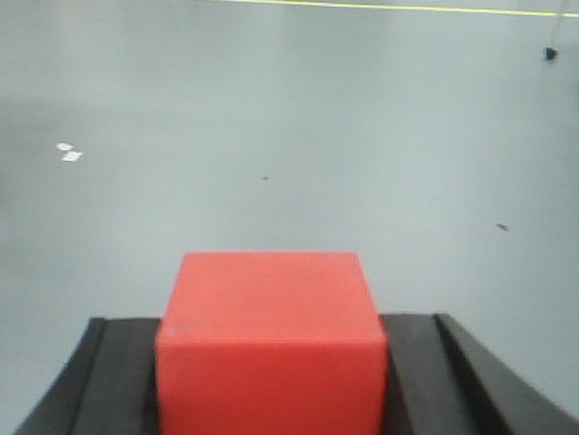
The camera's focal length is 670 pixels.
> What distance separates point (101,143) from the red block at pixel (271,385)?
7.6 feet.
> I wonder if point (126,235) is further away from the camera than point (56,424). Write 1 for yes and 0 for no.
1
> Please tell me whether point (64,243) or the red block at pixel (271,385) is farther from the camera.
Point (64,243).
> If you stretched a string from point (111,133) straight to point (64,66), how long would it be?
2.3 feet.
> is point (111,133) more distant from the lens than point (64,66)
Write 1 for yes and 0 for no.
0
> What's the z-distance of point (101,143) from the camera?
7.5 feet.
> Where along the depth axis is point (437,193), counting from the camera?
6.6 feet.
